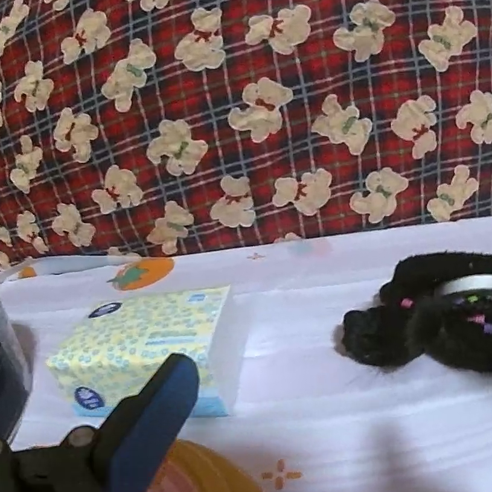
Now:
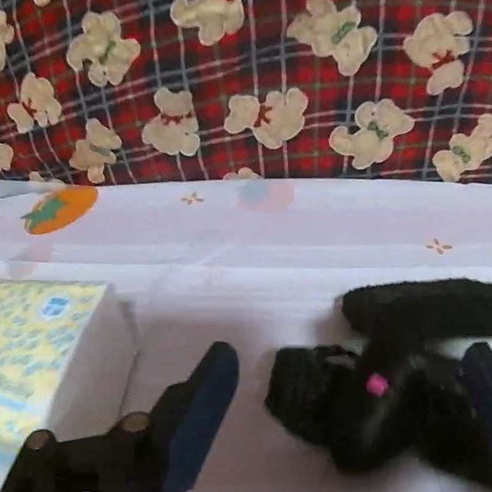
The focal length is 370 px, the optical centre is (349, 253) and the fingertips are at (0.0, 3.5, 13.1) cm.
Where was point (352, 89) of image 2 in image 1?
[361, 164]
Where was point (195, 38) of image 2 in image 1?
[248, 138]
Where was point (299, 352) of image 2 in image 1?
[357, 313]
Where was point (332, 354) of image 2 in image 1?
[383, 308]
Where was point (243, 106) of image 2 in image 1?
[286, 185]
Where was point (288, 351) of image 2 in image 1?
[350, 313]
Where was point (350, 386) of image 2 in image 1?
[392, 315]
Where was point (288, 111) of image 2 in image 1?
[318, 186]
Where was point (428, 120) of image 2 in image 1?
[418, 178]
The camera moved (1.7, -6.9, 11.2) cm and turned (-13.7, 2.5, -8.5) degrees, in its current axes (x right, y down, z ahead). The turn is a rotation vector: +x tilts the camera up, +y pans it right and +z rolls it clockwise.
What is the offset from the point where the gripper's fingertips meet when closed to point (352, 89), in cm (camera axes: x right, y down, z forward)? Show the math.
In image 1: (361, 164)
Lens distortion: too large to triangulate
Depth ≈ 29.9 cm
Right of the camera ≈ 0.3 cm
Down from the camera ≈ -14.2 cm
From the fingertips = (right, down, depth) - fingertips = (0.3, -14.2, 29.9) - (0.0, 3.5, 13.1) = (0.3, -17.7, 16.8) cm
Is that point where the fingertips would close? no
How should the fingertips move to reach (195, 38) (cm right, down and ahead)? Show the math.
In image 1: (248, 138)
Lens distortion: too large to triangulate
Depth ≈ 23.9 cm
Right of the camera ≈ -12.2 cm
Down from the camera ≈ -17.0 cm
From the fingertips = (right, down, depth) - fingertips = (-12.2, -17.0, 23.9) - (0.0, 3.5, 13.1) = (-12.2, -20.5, 10.8) cm
Is that point where the fingertips would close? no
